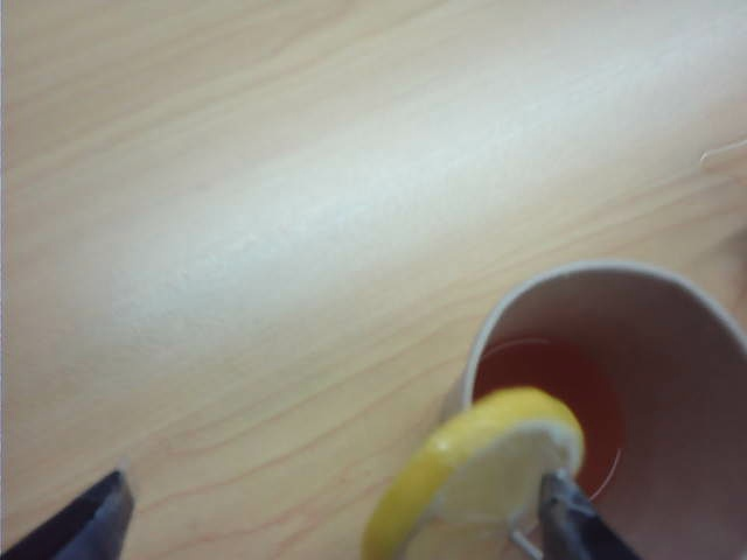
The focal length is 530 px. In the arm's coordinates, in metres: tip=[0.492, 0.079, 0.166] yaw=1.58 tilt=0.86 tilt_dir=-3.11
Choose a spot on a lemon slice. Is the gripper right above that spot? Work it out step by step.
Lemon slice: pixel (484, 473)
Where the gripper would land: (362, 484)
Gap right in the picture ≈ 0.028 m
Gap up in the picture ≈ 0.004 m
Picture right, in the arm's axes = (cos(yaw), sin(yaw)) = (cos(1.58), sin(1.58)) = (-0.009, 1.000)
Picture up, in the arm's axes = (-sin(yaw), cos(yaw)) = (-1.000, -0.009)
Move = gap right · picture right + gap up · picture up = 0.028 · (-0.009, 1.000) + 0.004 · (-1.000, -0.009) = (-0.004, 0.028) m
Goal = tip + move = (0.492, 0.079) + (-0.004, 0.028) = (0.488, 0.107) m
Length of the move = √((-0.004)² + 0.028²) = 0.028 m
Lined up (within 0.02 m)? 0.028 ≥ 0.02, so no
